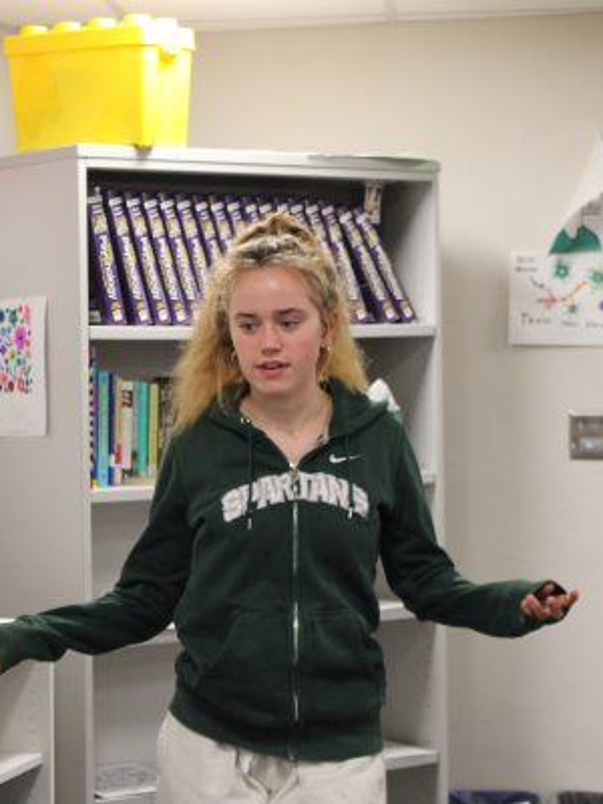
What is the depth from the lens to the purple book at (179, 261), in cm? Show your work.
Edge pixels: (162, 194), (195, 310)
True size parallel to the image plane ~ 26.7 cm
Size in pixels = sqrt((195 - 162)**2 + (310 - 194)**2) = 121 px
Focal length ~ 1670 px
Distance = focal length * true size / size in pixels = 1670 * 26.7 / 121 = 368.5 cm
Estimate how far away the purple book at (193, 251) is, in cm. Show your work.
Edge pixels: (176, 196), (202, 294)
True size parallel to the image plane ~ 22.5 cm
Size in pixels = sqrt((202 - 176)**2 + (294 - 196)**2) = 101 px
Distance = focal length * true size / size in pixels = 1670 * 22.5 / 101 = 372.0 cm
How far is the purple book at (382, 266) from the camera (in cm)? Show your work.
Edge pixels: (360, 211), (410, 321)
True size parallel to the image plane ~ 27.8 cm
Size in pixels = sqrt((410 - 360)**2 + (321 - 211)**2) = 121 px
Distance = focal length * true size / size in pixels = 1670 * 27.8 / 121 = 383.7 cm
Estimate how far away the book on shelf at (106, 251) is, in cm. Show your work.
Edge pixels: (90, 196), (114, 325)
True size parallel to the image plane ~ 27.9 cm
Size in pixels = sqrt((114 - 90)**2 + (325 - 196)**2) = 131 px
Distance = focal length * true size / size in pixels = 1670 * 27.9 / 131 = 355.7 cm
